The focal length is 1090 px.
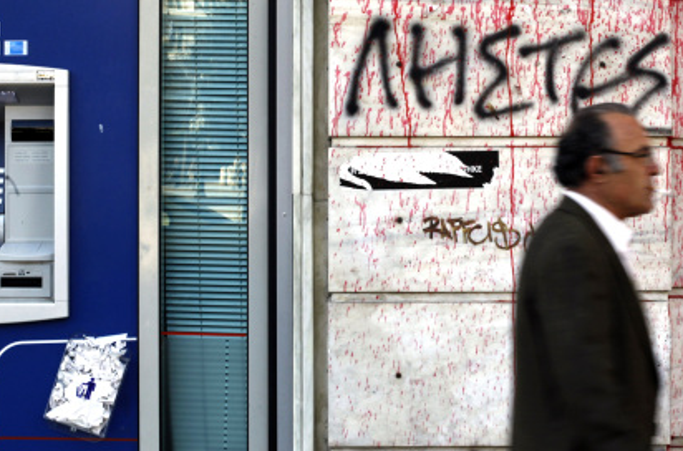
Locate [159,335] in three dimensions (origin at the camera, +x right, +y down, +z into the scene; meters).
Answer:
(-0.66, 0.40, 4.01)

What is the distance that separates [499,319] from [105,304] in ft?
4.70

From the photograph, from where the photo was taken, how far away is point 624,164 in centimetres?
227

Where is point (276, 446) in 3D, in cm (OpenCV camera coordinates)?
(-24, 82, 407)

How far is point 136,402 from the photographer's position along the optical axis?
158 inches

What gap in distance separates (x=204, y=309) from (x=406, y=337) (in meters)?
0.76

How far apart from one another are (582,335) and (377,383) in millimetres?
1946

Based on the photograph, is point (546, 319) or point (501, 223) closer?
point (546, 319)

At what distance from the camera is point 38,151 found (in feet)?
12.8

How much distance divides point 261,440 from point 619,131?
2213 mm

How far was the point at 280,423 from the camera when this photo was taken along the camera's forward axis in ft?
13.2

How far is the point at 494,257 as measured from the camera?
3.97 meters

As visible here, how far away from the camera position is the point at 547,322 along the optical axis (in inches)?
84.5

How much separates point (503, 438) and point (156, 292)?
1365 mm

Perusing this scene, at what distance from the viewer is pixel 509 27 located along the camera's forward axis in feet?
12.9

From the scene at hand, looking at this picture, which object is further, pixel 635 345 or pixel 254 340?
pixel 254 340

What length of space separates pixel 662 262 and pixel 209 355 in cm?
169

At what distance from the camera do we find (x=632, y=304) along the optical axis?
2206 mm

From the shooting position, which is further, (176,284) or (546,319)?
(176,284)

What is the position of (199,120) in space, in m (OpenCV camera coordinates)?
(-0.52, -0.39, 4.02)

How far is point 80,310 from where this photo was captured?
3.95 meters
